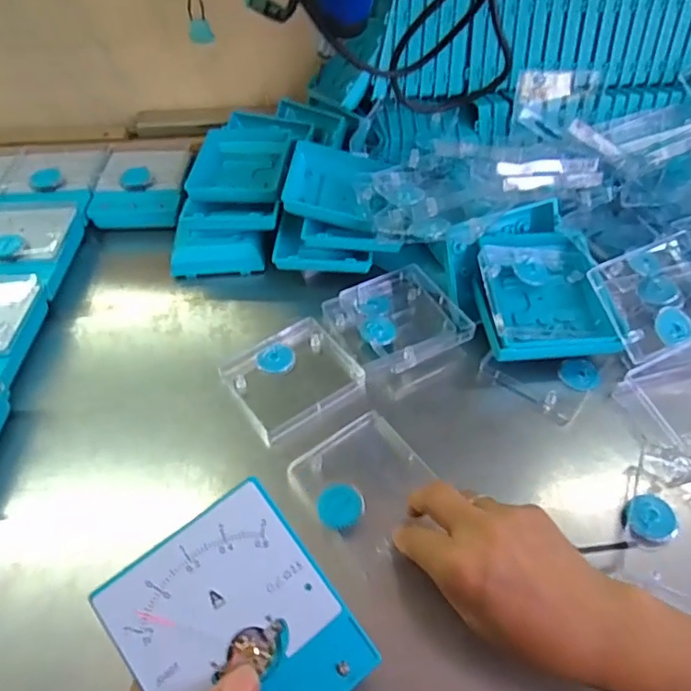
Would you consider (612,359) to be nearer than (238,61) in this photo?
Yes

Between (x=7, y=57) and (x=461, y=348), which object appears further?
(x=7, y=57)

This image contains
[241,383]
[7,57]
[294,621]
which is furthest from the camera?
[7,57]

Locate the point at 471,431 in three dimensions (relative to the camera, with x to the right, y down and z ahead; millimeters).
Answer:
(104, 70, 439)

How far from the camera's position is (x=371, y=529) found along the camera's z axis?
37.2 centimetres

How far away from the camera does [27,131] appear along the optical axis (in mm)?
668

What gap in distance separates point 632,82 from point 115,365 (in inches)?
23.22

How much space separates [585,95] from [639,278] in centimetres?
20.4

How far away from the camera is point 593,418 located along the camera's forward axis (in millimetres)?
433

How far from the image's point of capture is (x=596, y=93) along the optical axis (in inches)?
21.23

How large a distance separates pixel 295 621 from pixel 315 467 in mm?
148

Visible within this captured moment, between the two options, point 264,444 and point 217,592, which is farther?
point 264,444

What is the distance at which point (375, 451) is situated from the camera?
40.9 centimetres

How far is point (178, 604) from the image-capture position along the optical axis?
0.260 m

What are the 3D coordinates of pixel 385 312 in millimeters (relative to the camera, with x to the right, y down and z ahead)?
(38, -31, 506)

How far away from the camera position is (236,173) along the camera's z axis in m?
0.577

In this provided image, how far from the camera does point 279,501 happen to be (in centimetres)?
39.6

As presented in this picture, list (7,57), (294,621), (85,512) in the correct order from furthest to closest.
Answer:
(7,57)
(85,512)
(294,621)

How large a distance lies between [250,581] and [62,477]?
0.220 meters

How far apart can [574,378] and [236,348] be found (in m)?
0.296

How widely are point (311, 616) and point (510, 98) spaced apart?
1.675 ft

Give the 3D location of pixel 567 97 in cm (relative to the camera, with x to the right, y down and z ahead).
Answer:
(22.3, -24.9, 53.7)

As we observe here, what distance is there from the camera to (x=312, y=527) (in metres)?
0.381
